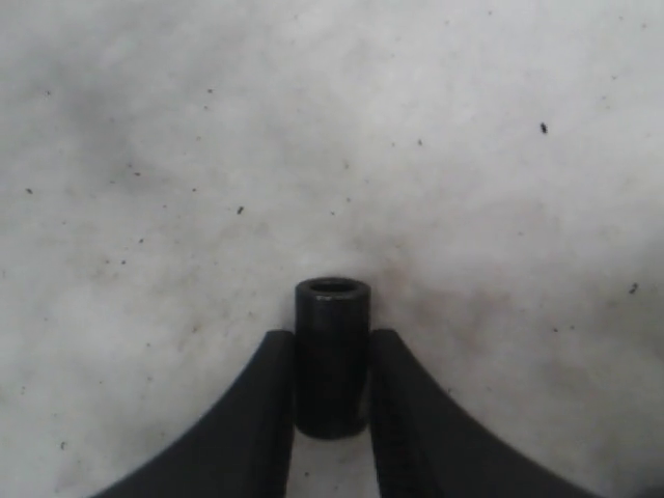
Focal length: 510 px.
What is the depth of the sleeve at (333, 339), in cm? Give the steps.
Physical size ≈ 3.5 cm
Opposite edges: (333, 277), (333, 438)
Apparent size = 438 − 277 = 161 px
Depth = focal length × physical size / apparent size = 510 × 3.5 / 161 = 11.1 cm
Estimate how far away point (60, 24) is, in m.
0.124
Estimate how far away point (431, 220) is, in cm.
12.3
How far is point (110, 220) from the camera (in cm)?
12.8
